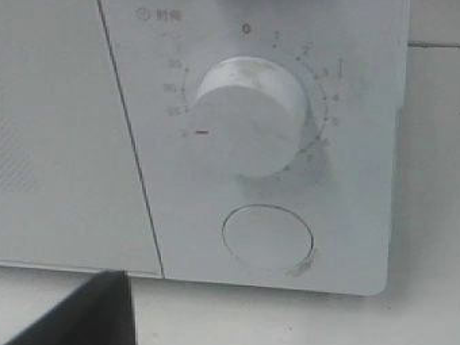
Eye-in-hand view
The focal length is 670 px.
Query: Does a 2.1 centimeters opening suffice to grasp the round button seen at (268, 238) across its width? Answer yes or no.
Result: no
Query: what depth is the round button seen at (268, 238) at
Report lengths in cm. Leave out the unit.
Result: 26.3
